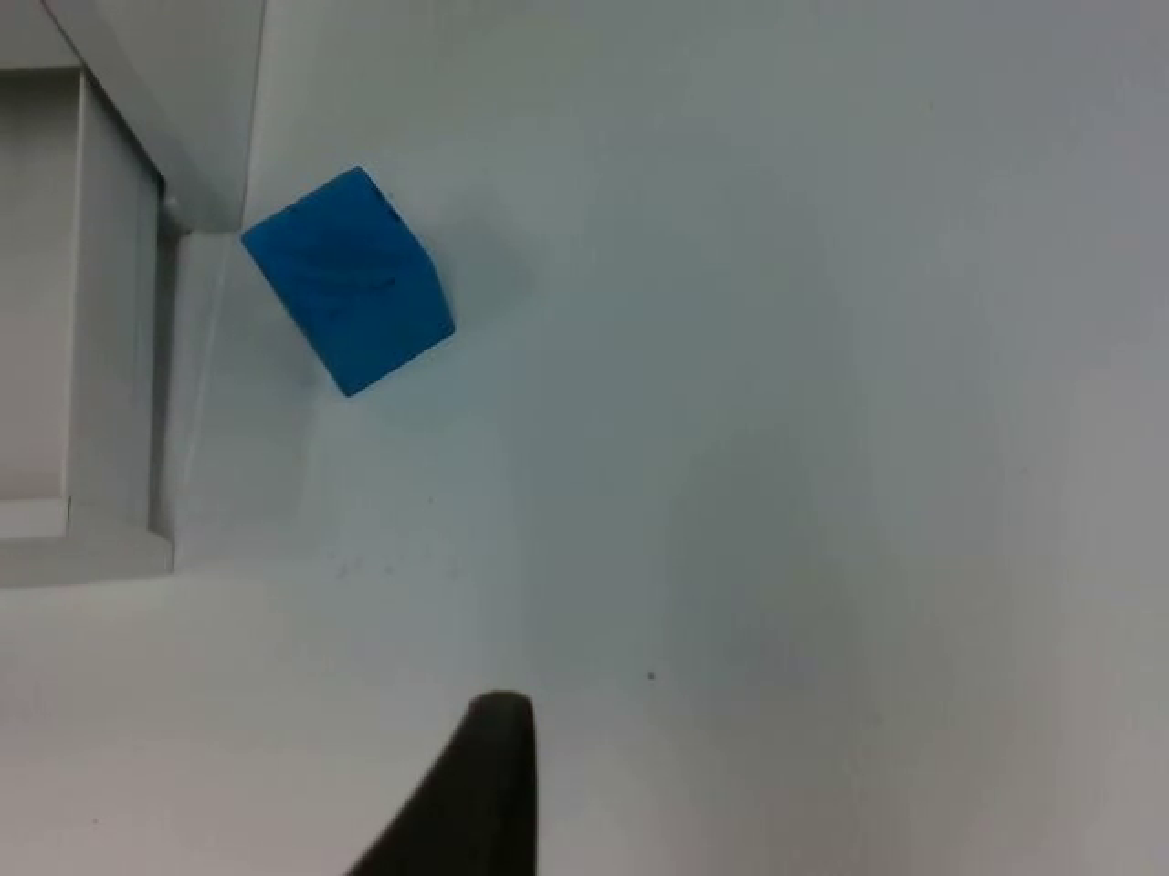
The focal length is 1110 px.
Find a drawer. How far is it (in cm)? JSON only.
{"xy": [79, 187], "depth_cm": 35.7}
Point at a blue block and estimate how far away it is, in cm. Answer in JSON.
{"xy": [355, 278], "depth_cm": 37.7}
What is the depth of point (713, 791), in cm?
35.8
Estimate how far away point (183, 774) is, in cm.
36.8
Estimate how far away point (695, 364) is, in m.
0.42
